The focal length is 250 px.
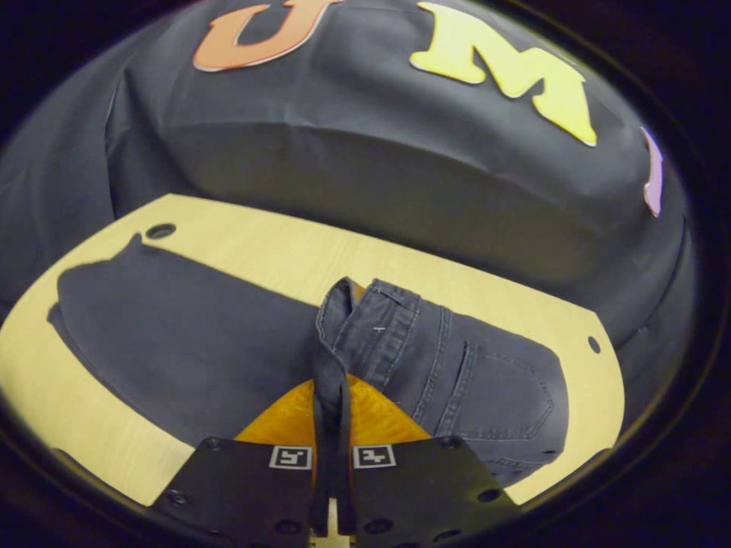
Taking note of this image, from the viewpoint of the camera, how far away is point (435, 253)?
1.437 feet

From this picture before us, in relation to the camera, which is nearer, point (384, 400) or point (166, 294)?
point (384, 400)

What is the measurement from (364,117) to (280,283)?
0.286 meters

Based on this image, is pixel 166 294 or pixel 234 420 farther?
pixel 166 294

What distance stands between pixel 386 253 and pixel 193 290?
0.290m

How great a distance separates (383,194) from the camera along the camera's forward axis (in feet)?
1.204

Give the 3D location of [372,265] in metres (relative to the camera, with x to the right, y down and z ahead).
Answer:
(0.011, -0.014, 0.355)

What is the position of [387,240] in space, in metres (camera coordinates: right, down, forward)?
(0.040, -0.069, 0.433)

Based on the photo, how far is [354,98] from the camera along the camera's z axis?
0.263 m

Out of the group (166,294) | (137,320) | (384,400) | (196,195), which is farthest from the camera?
(196,195)

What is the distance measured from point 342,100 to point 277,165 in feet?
0.537

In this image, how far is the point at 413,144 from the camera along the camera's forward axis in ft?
0.981

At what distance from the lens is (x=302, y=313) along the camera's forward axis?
0.729 ft

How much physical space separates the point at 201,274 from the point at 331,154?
0.876ft

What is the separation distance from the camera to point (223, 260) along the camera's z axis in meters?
0.278

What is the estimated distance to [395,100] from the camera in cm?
25.7

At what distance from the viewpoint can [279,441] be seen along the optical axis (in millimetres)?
69

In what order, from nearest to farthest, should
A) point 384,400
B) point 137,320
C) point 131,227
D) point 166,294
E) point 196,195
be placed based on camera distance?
point 384,400 → point 137,320 → point 166,294 → point 131,227 → point 196,195

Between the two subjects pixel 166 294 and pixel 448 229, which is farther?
pixel 448 229

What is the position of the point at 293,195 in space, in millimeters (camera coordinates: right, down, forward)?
(-121, -157, 390)

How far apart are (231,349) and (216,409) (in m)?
0.059

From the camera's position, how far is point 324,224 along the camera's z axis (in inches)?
16.66

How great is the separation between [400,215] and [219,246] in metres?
0.288
